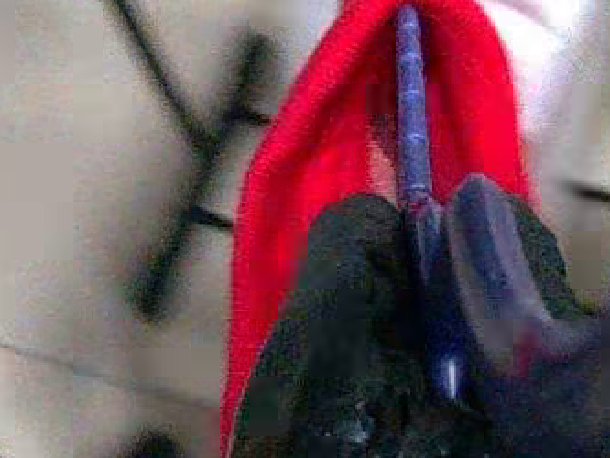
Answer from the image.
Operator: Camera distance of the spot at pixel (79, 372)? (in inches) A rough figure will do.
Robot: 31 in
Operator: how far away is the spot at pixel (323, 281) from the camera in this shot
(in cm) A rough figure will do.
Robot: 7 cm
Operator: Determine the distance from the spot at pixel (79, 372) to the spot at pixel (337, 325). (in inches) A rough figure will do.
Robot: 31 in
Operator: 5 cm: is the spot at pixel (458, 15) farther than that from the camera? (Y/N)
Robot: Y
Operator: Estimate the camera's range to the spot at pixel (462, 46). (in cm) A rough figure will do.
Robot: 12 cm
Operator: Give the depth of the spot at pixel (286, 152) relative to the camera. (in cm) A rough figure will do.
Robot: 12 cm
